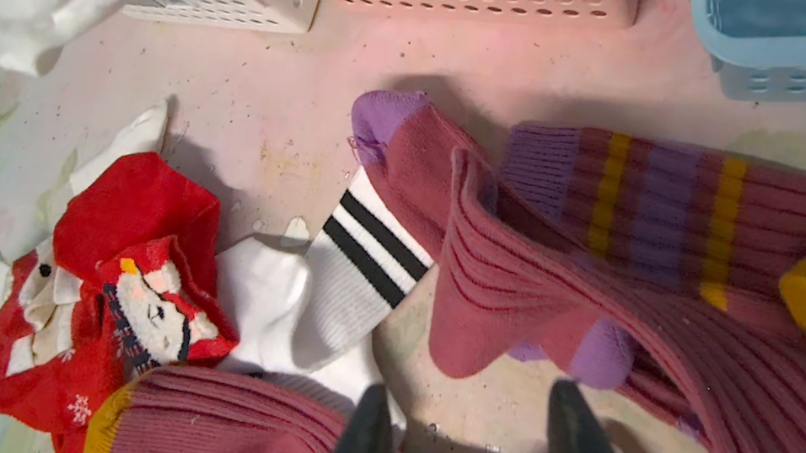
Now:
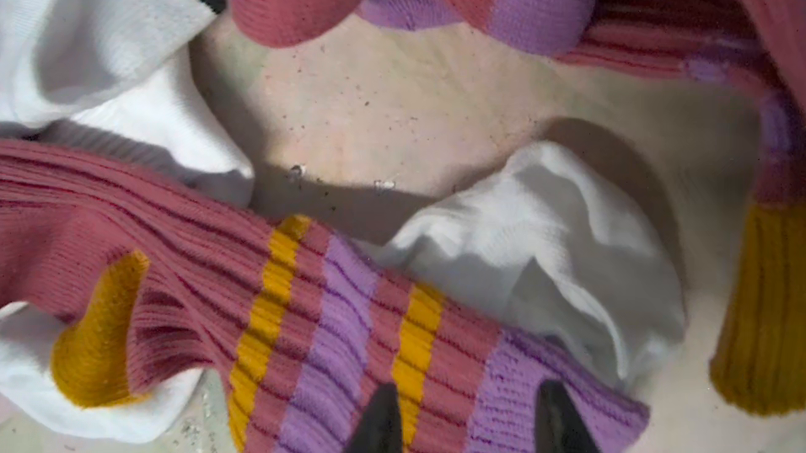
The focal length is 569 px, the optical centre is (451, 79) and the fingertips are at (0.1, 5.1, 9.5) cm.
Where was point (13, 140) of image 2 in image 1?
[253, 377]
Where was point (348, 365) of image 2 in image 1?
out of view
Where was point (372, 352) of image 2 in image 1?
out of view
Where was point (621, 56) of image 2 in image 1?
[646, 401]
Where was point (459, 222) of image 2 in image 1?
out of view
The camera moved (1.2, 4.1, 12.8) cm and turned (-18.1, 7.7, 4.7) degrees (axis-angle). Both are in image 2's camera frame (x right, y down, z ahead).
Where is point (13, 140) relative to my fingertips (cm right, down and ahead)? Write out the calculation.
Match in image 1: (253, 377)
Lens distortion: small
Without the rotation = (253, 377) rotated by (18.1, -7.7, -4.7) degrees = (207, 200)
Disparity in x = 207 - 13 = 194 px
Pixels from centre = 207 - 451 = -244 px
Depth = (focal length * move right - pixels from centre * move ahead) / disparity = (569 * 1.2 - (-244) * 12.8) / 194 = (682.8 - (-3123.2)) / 194 = 3806 / 194 = 19.6 cm
Right of the camera ≈ -15.2 cm
Down from the camera ≈ 1.9 cm
From the fingertips = (right, down, depth) - fingertips = (-15.2, 1.9, 19.6) - (0.1, 5.1, 9.5) = (-15.3, -3.2, 10.1) cm
Between the fingers? no
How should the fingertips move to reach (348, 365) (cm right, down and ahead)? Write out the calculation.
Match in image 1: out of view, so can't triangulate
Estimated depth ≈ 16.8 cm
Right of the camera ≈ -3.1 cm
Down from the camera ≈ 7.9 cm
From the fingertips = (right, down, depth) - fingertips = (-3.1, 7.9, 16.8) - (0.1, 5.1, 9.5) = (-3.2, 2.8, 7.3) cm
Between the fingers? no
